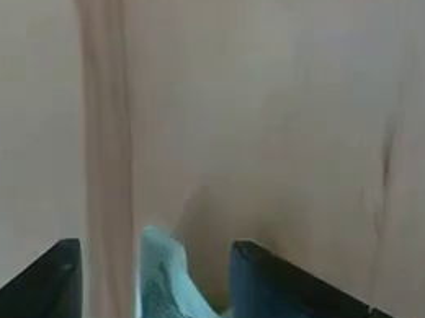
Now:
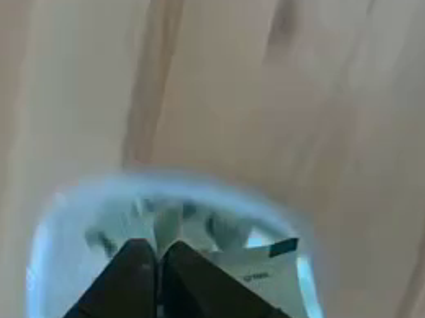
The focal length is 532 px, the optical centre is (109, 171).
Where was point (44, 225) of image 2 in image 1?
out of view
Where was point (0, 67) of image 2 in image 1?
out of view
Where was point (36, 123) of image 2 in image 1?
out of view
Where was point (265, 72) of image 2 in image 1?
out of view
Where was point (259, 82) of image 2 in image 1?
out of view
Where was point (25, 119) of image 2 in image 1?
out of view
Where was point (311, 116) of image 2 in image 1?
out of view
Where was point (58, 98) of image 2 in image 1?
out of view
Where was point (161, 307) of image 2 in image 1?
on the gripper
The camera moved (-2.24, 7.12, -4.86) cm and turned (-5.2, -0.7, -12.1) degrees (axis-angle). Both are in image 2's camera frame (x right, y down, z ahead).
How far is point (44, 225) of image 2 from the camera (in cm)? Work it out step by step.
In image 1: out of view, so can't triangulate
Depth ≈ 22.2 cm
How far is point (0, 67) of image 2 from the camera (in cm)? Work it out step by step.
In image 1: out of view, so can't triangulate
Depth ≈ 20.9 cm
